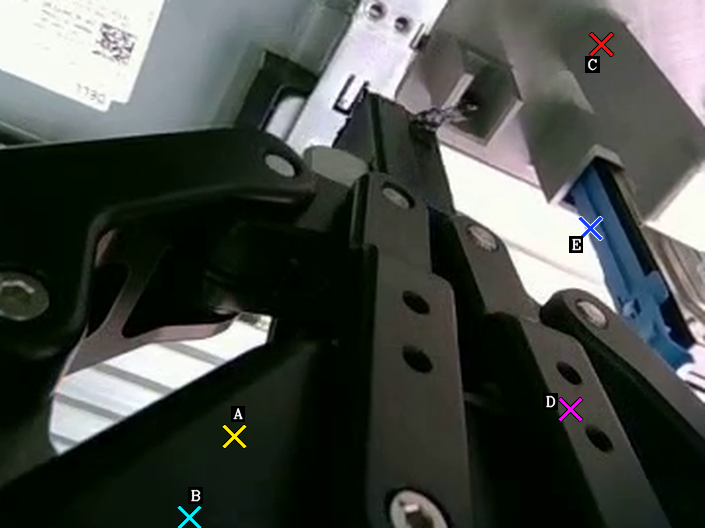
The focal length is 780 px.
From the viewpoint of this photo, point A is 7.5 centimetres away.
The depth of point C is 34.0 centimetres.
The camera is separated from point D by 8.9 centimetres.
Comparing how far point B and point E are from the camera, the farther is point E.
